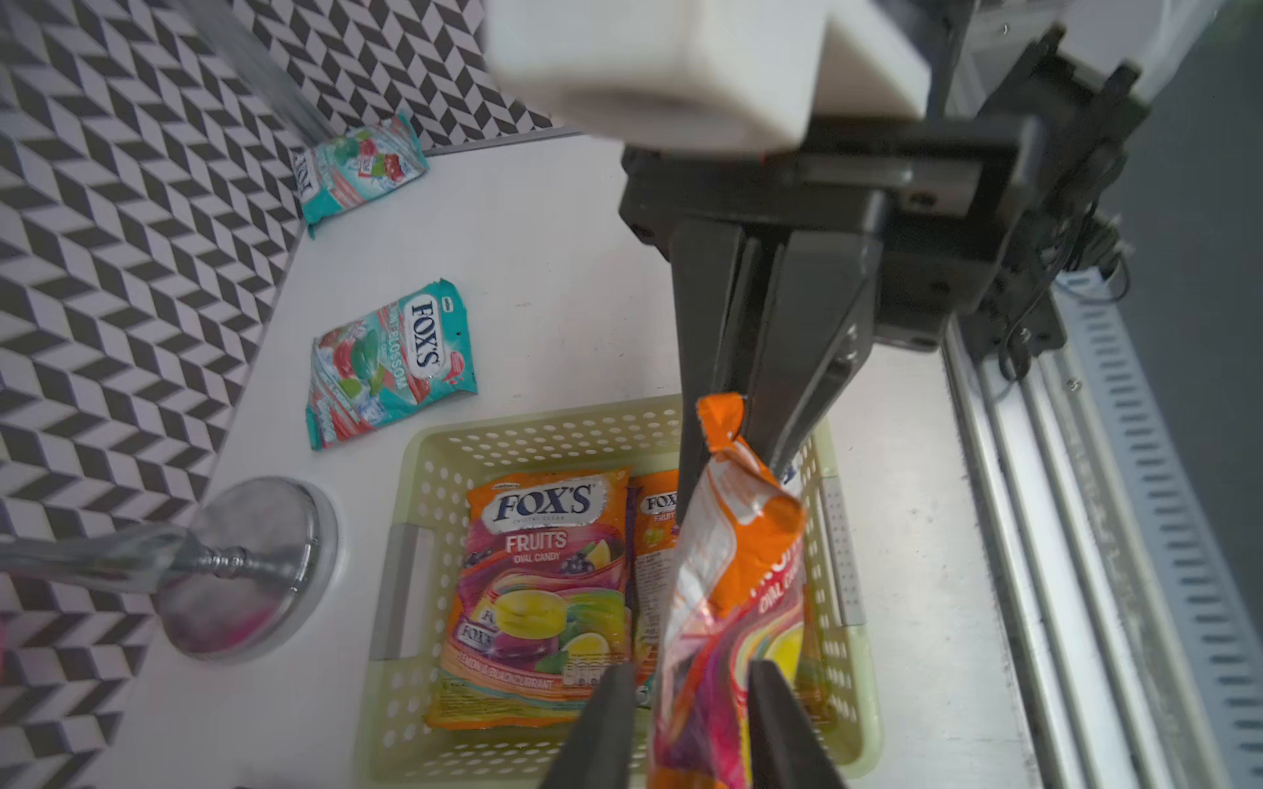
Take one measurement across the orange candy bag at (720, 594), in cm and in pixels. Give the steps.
True span ≈ 3.3 cm
Opposite edges: (669, 587), (804, 607)
Apparent span = sqrt((804 - 669)^2 + (607 - 587)^2) = 136 px
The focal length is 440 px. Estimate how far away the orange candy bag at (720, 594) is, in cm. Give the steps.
Depth = focal length * true span / apparent span = 440 * 3.3 / 136 = 10.7 cm
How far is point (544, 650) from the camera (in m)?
0.295
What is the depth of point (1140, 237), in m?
0.369
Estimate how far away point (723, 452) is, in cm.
10.3
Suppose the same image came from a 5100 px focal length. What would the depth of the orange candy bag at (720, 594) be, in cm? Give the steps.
Depth = focal length * true span / apparent span = 5100 * 3.3 / 136 = 123.8 cm
